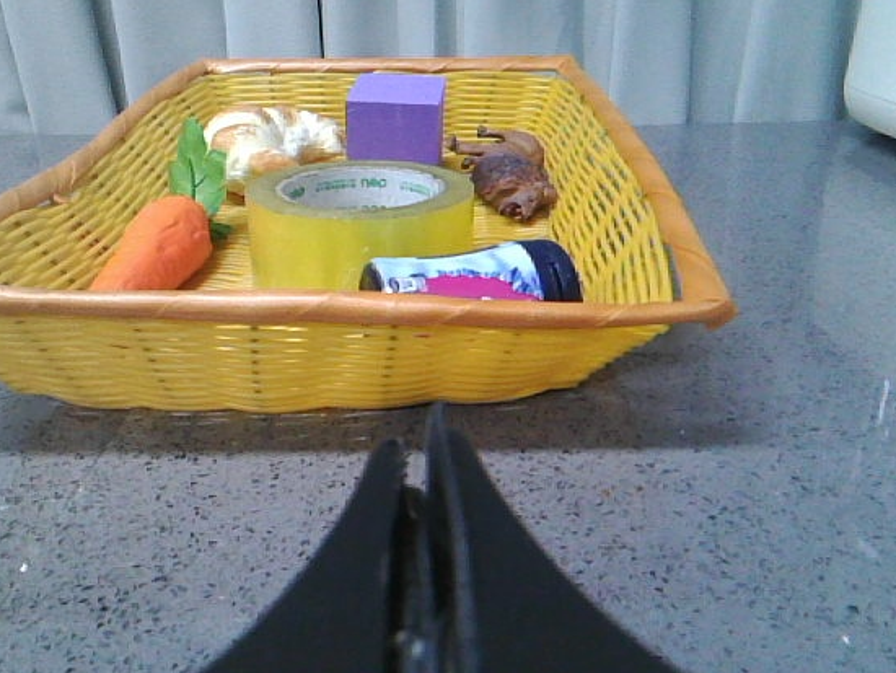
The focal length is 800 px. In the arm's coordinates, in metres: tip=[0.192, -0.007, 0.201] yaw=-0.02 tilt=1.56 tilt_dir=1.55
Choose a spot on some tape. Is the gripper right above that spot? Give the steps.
Tape: at (359, 215)
Where the gripper would land: below the image
Gap right in the image ≈ -0.028 m
Gap up in the image ≈ 0.232 m
Image right, in the arm's axes = (cos(yaw), sin(yaw)) = (cos(-0.02), sin(-0.02)) = (1.000, -0.020)
Image up, in the arm's axes = (-sin(yaw), cos(yaw)) = (0.020, 1.000)
Move = gap right × image right + gap up × image up = -0.028 × (1.000, -0.020) + 0.232 × (0.020, 1.000) = (-0.023, 0.233) m
Goal = tip + move = (0.192, -0.007) + (-0.023, 0.233) = (0.169, 0.226) m
Distance to move = √((-0.023)² + 0.233²) = 0.234 m
Lined up (within 0.02 m)? 0.234 ≥ 0.02, so no
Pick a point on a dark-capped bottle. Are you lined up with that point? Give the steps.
Dark-capped bottle: at (478, 274)
Where the gripper would land: below the image
Gap right in the image ≈ 0.019 m
Gap up in the image ≈ 0.182 m
Image right, in the arm's axes = (cos(yaw), sin(yaw)) = (cos(-0.02), sin(-0.02)) = (1.000, -0.020)
Image up, in the arm's axes = (-sin(yaw), cos(yaw)) = (0.020, 1.000)
Move = gap right × image right + gap up × image up = 0.019 × (1.000, -0.020) + 0.182 × (0.020, 1.000) = (0.023, 0.182) m
Goal = tip + move = (0.192, -0.007) + (0.023, 0.182) = (0.215, 0.175) m
Distance to move = √(0.023² + 0.182²) = 0.183 m
Lined up (within 0.02 m)? 0.183 ≥ 0.02, so no
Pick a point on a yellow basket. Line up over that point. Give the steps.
Yellow basket: at (300, 344)
Where the gripper would land: below the image
Gap right in the image ≈ -0.043 m
Gap up in the image ≈ 0.140 m
Image right, in the arm's axes = (cos(yaw), sin(yaw)) = (cos(-0.02), sin(-0.02)) = (1.000, -0.020)
Image up, in the arm's axes = (-sin(yaw), cos(yaw)) = (0.020, 1.000)
Move = gap right × image right + gap up × image up = -0.043 × (1.000, -0.020) + 0.140 × (0.020, 1.000) = (-0.040, 0.141) m
Goal = tip + move = (0.192, -0.007) + (-0.040, 0.141) = (0.152, 0.134) m
Distance to move = √((-0.040)² + 0.141²) = 0.147 m
Already lined up (within 0.02 m)? 0.147 ≥ 0.02, so no
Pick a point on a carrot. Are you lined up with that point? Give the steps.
Carrot: at (158, 241)
Where the gripper would land: below the image
Gap right in the image ≈ -0.126 m
Gap up in the image ≈ 0.264 m
Image right, in the arm's axes = (cos(yaw), sin(yaw)) = (cos(-0.02), sin(-0.02)) = (1.000, -0.020)
Image up, in the arm's axes = (-sin(yaw), cos(yaw)) = (0.020, 1.000)
Move = gap right × image right + gap up × image up = -0.126 × (1.000, -0.020) + 0.264 × (0.020, 1.000) = (-0.121, 0.267) m
Goal = tip + move = (0.192, -0.007) + (-0.121, 0.267) = (0.071, 0.260) m
Distance to move = √((-0.121)² + 0.267²) = 0.293 m
Lined up (within 0.02 m)? 0.293 ≥ 0.02, so no
